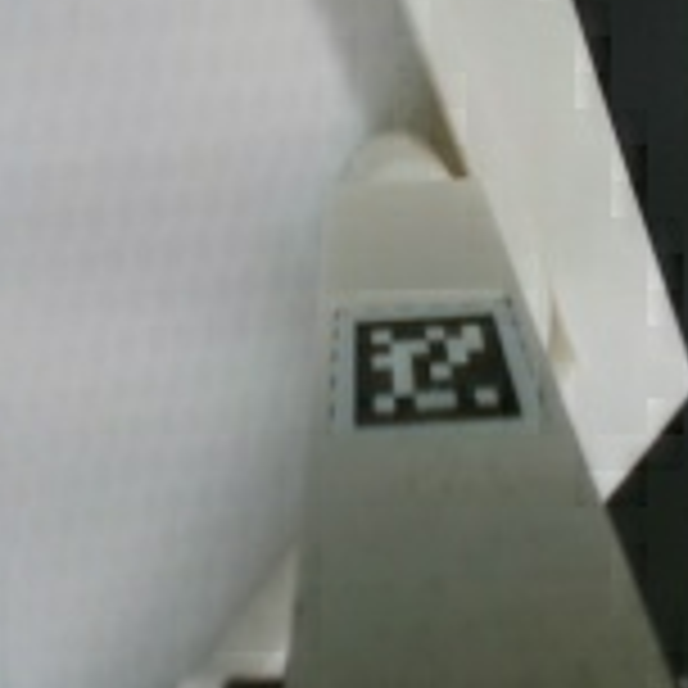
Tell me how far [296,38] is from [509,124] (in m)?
0.05

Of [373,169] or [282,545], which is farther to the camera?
[282,545]

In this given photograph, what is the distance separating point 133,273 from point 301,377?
41 millimetres

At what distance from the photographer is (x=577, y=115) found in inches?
5.60

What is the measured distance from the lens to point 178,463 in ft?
0.58

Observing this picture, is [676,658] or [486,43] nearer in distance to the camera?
[486,43]

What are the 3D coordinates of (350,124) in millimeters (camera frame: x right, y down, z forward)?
(2, -29, 167)

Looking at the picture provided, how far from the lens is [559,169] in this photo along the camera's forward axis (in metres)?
0.14

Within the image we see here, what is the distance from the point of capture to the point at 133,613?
0.603 feet

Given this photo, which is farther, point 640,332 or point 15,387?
point 15,387

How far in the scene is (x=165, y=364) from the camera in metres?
0.17

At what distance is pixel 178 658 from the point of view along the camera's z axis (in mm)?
186

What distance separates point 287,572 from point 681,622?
0.11 meters

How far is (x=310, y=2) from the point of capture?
16.2 centimetres

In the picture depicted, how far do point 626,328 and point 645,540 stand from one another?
0.06 metres

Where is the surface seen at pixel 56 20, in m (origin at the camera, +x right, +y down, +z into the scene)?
(-0.062, -0.039, 0.161)

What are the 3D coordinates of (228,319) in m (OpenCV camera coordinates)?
(-0.027, -0.003, 0.173)

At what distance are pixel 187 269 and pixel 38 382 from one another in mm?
38

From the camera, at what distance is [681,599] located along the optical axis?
0.19 m

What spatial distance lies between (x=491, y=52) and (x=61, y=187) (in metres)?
0.10

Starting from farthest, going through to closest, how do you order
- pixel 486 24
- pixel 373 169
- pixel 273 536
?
1. pixel 273 536
2. pixel 373 169
3. pixel 486 24

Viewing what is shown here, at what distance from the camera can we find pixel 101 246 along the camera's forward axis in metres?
0.17

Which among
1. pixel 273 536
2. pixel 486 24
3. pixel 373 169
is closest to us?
pixel 486 24
